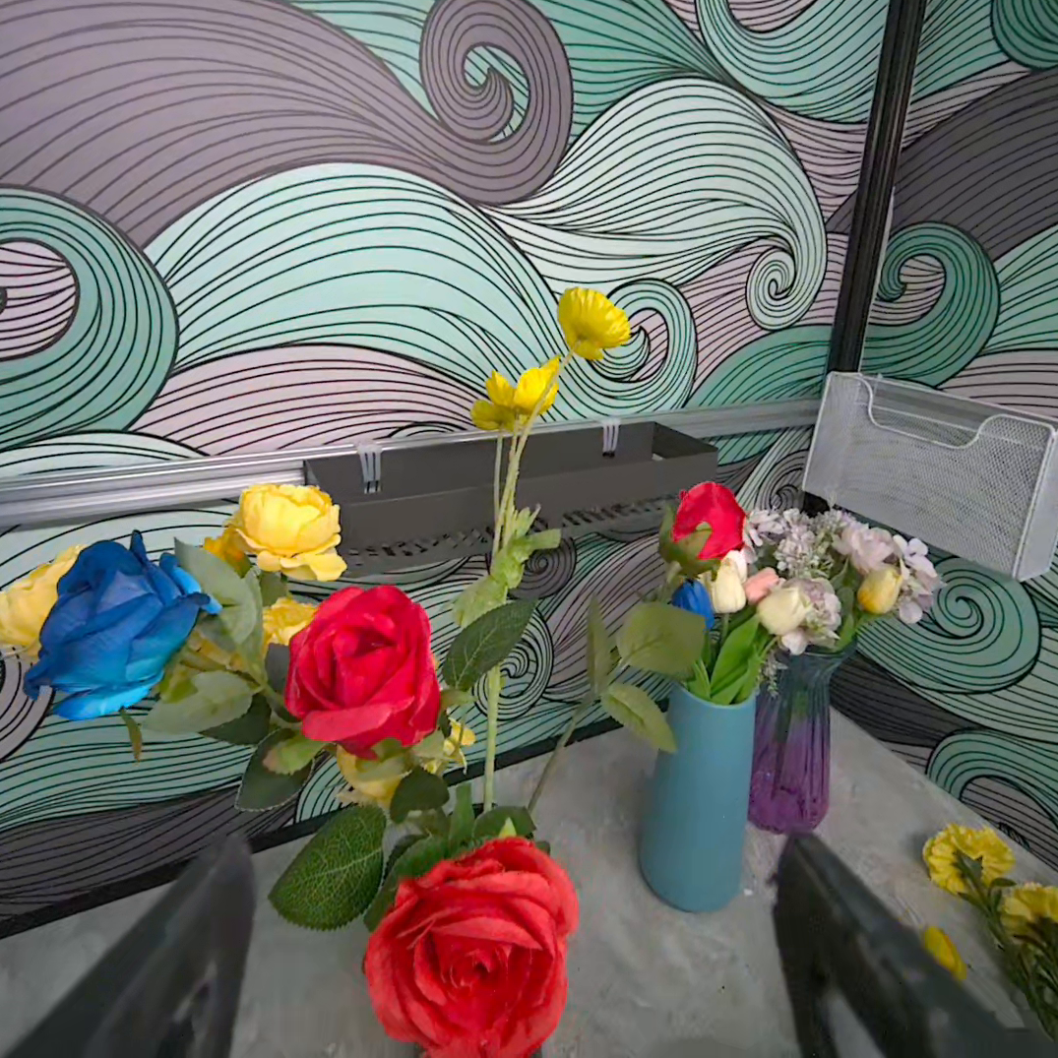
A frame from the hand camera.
[INFO] width (the blue vase at (693,801)): 9cm
[INFO] larger camera distance the big yellow rose at (285,523) or the blue vase at (693,801): the blue vase
